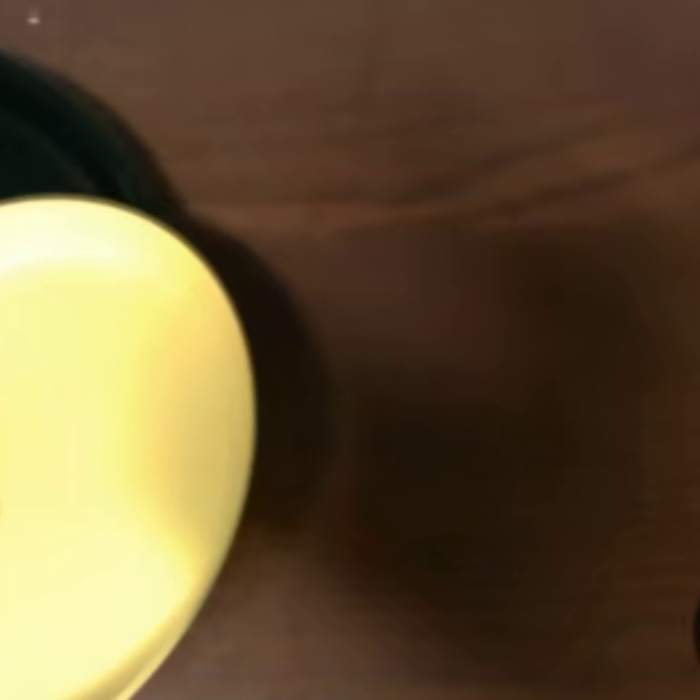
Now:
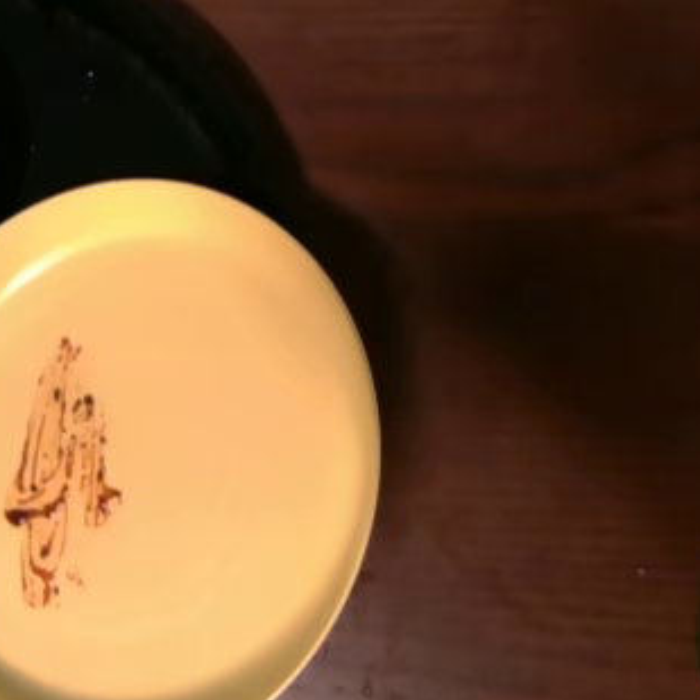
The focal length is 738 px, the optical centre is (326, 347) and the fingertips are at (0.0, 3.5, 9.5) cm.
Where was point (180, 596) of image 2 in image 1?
[58, 604]
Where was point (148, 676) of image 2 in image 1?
[23, 690]
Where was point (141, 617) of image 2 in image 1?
[16, 633]
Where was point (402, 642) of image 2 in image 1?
[305, 641]
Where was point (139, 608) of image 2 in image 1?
[13, 623]
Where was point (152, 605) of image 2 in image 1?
[28, 618]
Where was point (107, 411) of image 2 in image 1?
out of view
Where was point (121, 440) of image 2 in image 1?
out of view
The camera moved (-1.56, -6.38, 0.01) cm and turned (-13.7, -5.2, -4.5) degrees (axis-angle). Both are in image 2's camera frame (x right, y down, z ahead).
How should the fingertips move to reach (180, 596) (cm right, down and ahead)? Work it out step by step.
In image 1: (58, 604)
Lens distortion: small
Without the rotation = (58, 604) rotated by (13.7, 5.2, 4.5) degrees = (131, 397)
Shift in y = 397 - 596 = -199 px
Pixels from centre = 397 - 347 = 50 px
Depth = (focal length · move down - pixels from centre · move ahead) / shift = (738 · (-6.38) - 50 · 0.01) / (-199) = (-4708.44 - 0.5) / (-199) = -4708.94 / (-199) = 23.7 cm
Right of the camera = (x - centre x) · depth / focal length = (180 - 326) · 23.7 / 738 = -4.7 cm
Down from the camera = (y - centre y) · depth / focal length = (596 - 347) · 23.7 / 738 = 8.0 cm
From the fingertips = (right, down, depth) - fingertips = (-4.7, 8.0, 23.7) - (0.0, 3.5, 9.5) = (-4.7, 4.5, 14.2) cm
Is that point where the fingertips would close? no
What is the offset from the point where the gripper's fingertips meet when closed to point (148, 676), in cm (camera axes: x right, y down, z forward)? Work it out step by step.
In image 1: (23, 690)
Lens distortion: small
Without the rotation = (23, 690) rotated by (13.7, 5.2, 4.5) degrees = (101, 467)
Shift in y = 467 - 676 = -209 px
Pixels from centre = 467 - 347 = 120 px
Depth = (focal length · move down - pixels from centre · move ahead) / shift = (738 · (-6.38) - 120 · 0.01) / (-209) = (-4708.44 - 1.2) / (-209) = -4709.64 / (-209) = 22.5 cm
Right of the camera = (x - centre x) · depth / focal length = (148 - 326) · 22.5 / 738 = -5.4 cm
Down from the camera = (y - centre y) · depth / focal length = (676 - 347) · 22.5 / 738 = 10.0 cm
From the fingertips = (right, down, depth) - fingertips = (-5.4, 10.0, 22.5) - (0.0, 3.5, 9.5) = (-5.4, 6.5, 13.0) cm
Is that point where the fingertips would close? no
